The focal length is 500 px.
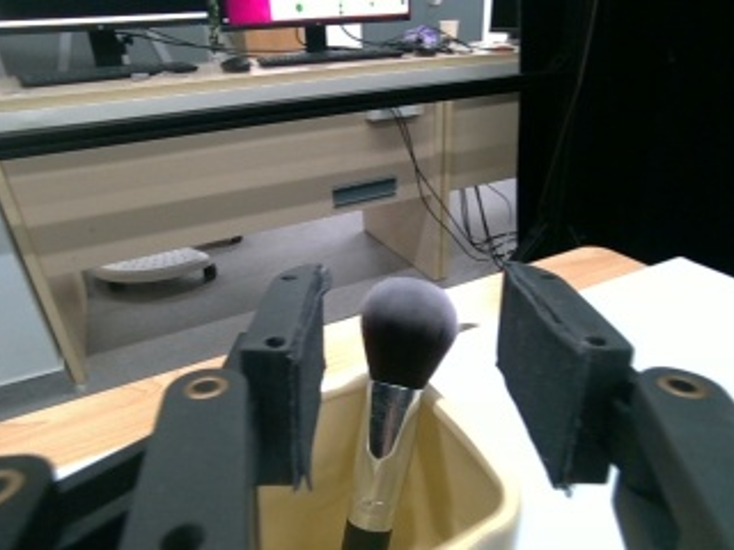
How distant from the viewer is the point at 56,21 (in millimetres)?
1338

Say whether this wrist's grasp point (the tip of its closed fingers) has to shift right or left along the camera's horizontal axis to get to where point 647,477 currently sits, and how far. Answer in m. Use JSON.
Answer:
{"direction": "right", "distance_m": 0.029}

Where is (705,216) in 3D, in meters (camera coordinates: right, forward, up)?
(0.828, 1.216, 0.143)

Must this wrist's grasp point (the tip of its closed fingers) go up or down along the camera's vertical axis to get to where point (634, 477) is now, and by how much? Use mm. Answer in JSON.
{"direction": "down", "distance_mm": 21}

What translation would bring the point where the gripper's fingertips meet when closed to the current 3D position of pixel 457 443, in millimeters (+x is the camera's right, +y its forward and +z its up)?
(22, 56, -50)

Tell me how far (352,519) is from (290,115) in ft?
3.04

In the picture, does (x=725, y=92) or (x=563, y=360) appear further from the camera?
(x=725, y=92)

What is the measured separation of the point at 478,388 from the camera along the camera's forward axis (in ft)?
1.14

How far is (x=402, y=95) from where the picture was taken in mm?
1090

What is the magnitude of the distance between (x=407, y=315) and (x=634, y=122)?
55.09 inches

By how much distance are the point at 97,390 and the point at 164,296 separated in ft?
1.68

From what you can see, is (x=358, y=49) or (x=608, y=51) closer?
(x=608, y=51)

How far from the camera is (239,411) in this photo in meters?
0.06

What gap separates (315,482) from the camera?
20.1 cm

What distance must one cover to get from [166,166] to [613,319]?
3.717 feet

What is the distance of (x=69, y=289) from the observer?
1.50 m

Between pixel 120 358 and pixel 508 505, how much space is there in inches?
60.46

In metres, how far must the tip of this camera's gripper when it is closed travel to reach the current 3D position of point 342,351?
0.32

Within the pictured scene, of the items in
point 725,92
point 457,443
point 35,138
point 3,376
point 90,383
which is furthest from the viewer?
point 90,383

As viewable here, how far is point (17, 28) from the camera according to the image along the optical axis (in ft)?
4.30

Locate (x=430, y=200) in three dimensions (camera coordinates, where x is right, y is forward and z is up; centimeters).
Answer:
(20.6, 163.7, 24.5)

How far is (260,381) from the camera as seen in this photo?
73mm

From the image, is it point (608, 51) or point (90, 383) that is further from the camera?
point (90, 383)

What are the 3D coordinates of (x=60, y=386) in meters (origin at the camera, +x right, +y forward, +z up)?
(-0.820, 1.316, -0.298)

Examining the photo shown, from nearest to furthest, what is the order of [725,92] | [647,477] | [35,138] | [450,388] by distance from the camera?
[647,477] < [450,388] < [35,138] < [725,92]

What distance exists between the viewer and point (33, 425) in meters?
0.36

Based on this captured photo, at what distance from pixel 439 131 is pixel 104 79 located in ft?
3.08
